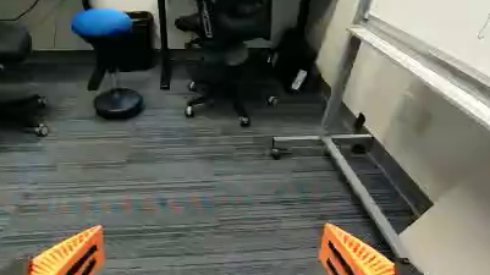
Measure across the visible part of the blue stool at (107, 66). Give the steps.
Real span ≈ 62.4 cm
Edges: (99, 9), (115, 119)
Apparent span = sqrt((115 - 99)^2 + (119 - 9)^2) = 111 px
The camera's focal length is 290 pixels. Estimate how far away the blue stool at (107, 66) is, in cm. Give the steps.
Distance from the camera = focal length * real span / apparent span = 290 * 62.4 / 111 = 163.0 cm
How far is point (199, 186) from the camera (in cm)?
144.5
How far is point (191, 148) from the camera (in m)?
1.676
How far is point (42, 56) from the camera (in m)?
2.615
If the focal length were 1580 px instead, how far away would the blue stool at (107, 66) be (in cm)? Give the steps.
Distance from the camera = focal length * real span / apparent span = 1580 * 62.4 / 111 = 888.2 cm
